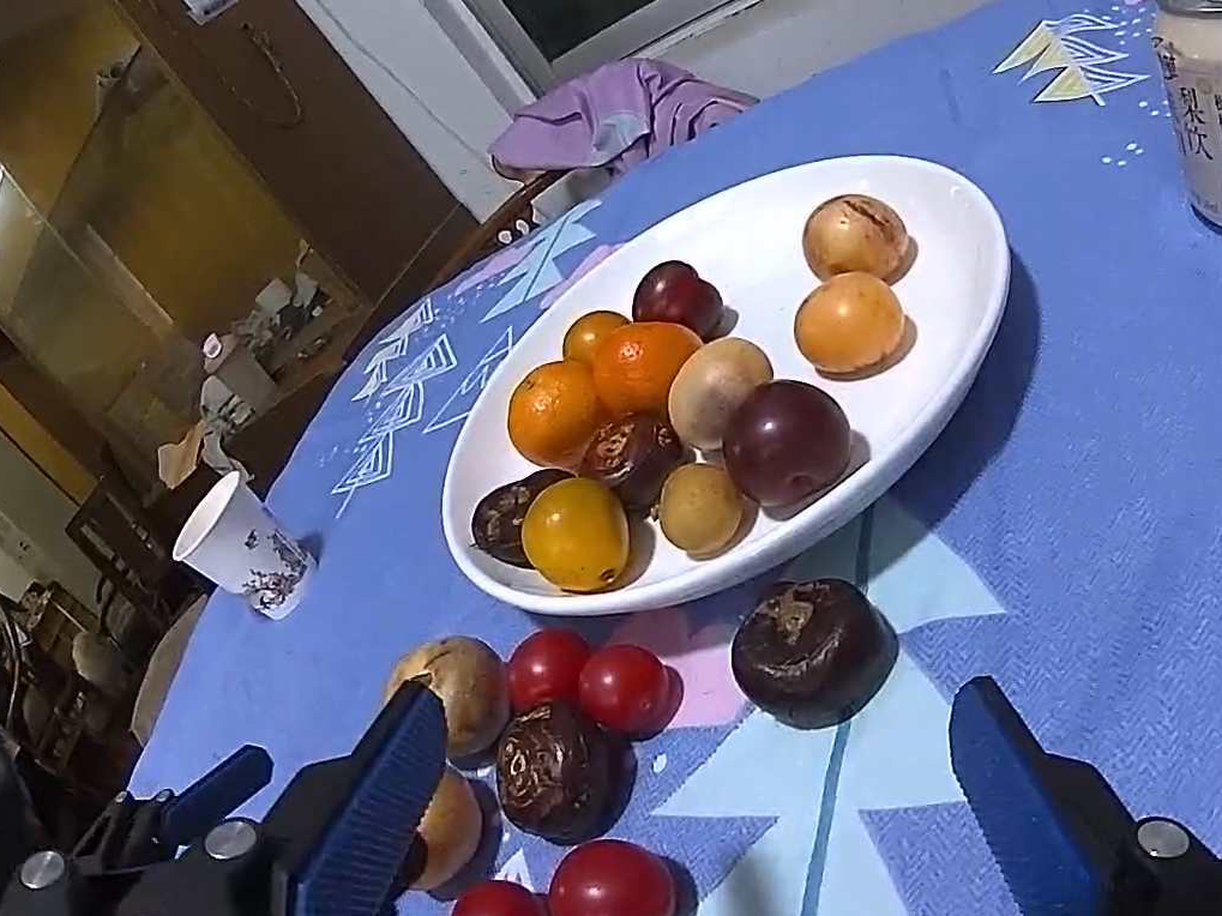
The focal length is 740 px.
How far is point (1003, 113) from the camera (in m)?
0.348
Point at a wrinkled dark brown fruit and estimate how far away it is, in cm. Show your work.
Location: (813, 645)
Endpoints: (772, 712), (856, 588)
Apparent size = √((856 − 772)² + (712 − 588)²) = 150 px
True size ≈ 3.9 cm
Distance from the camera = focal length × true size / apparent size = 740 × 3.9 / 150 = 19.2 cm
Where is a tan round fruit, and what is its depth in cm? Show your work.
Location: (727, 369)
Endpoints: (679, 435), (750, 342)
Apparent size = √((750 − 679)² + (435 − 342)²) = 117 px
True size ≈ 4.1 cm
Distance from the camera = focal length × true size / apparent size = 740 × 4.1 / 117 = 25.9 cm
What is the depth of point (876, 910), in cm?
14.7
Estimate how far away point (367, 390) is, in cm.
62.5
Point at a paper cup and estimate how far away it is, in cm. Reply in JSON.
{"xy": [233, 542], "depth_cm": 38.6}
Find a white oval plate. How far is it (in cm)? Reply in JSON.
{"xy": [740, 239], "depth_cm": 36.2}
